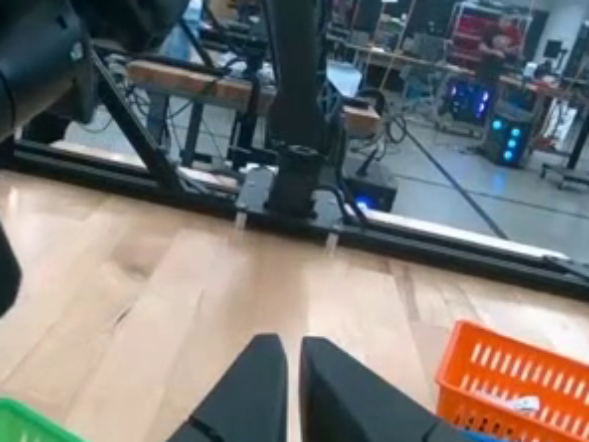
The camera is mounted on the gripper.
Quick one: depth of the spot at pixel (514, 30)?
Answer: 420.2 centimetres
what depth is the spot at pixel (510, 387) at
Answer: 49.6 centimetres
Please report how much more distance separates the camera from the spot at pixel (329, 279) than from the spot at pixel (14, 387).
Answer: 29.9 centimetres
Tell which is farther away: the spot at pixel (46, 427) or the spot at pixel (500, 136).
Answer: the spot at pixel (500, 136)
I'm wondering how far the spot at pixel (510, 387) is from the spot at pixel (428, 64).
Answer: 379.3 centimetres
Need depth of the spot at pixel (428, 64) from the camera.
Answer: 408.7 centimetres
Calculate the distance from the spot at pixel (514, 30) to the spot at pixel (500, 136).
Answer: 62.8 centimetres
